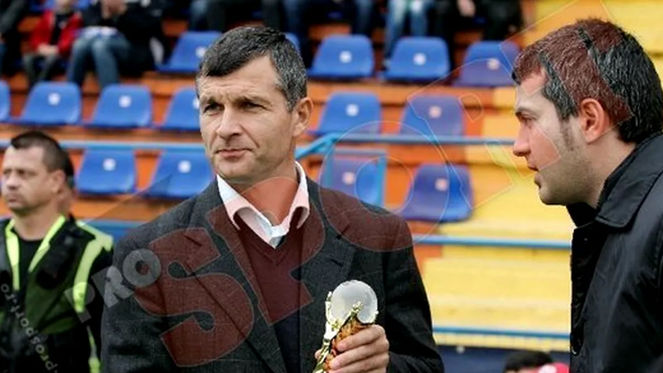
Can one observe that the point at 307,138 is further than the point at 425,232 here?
Yes

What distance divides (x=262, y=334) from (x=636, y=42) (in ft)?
3.07

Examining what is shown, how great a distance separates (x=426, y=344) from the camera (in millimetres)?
3125

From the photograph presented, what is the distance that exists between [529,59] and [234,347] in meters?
0.83

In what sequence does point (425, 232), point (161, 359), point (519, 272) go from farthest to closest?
1. point (519, 272)
2. point (425, 232)
3. point (161, 359)

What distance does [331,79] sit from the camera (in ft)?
32.2

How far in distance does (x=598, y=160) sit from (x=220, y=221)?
818 mm

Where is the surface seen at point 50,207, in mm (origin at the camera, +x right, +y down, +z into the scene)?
(-993, 74, 5144)

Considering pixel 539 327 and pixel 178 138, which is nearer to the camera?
pixel 539 327

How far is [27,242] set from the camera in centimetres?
506

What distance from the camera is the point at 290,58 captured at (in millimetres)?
3111

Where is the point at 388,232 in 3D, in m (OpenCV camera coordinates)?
(0.12, 0.10, 3.12)

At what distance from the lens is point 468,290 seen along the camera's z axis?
23.3 feet

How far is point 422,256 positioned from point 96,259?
2559 mm

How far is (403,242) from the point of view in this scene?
313 centimetres

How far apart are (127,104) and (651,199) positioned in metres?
7.75

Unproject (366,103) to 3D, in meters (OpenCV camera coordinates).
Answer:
(0.21, -0.50, 8.75)

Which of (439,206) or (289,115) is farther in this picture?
(439,206)

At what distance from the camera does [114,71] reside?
1045 centimetres

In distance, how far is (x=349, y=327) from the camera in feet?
8.91

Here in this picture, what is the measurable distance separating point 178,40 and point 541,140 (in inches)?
337

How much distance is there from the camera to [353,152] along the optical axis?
550 centimetres

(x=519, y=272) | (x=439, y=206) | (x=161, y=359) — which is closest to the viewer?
(x=161, y=359)
